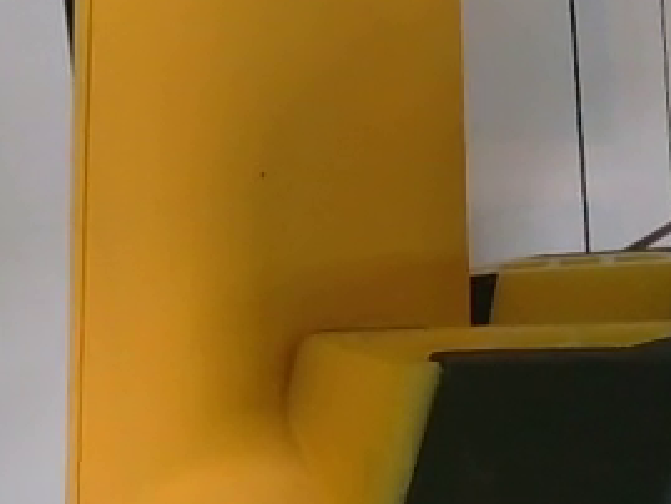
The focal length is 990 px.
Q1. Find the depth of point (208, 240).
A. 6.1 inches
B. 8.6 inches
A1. A.

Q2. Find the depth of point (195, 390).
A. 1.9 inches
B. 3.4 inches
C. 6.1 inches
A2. C.

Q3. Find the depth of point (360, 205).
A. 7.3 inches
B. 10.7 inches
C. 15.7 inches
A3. A.

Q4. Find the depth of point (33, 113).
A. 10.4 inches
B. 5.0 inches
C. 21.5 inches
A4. B.

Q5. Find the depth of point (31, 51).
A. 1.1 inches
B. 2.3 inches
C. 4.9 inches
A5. C.

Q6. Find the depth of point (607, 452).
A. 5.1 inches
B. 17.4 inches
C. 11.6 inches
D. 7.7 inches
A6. A.

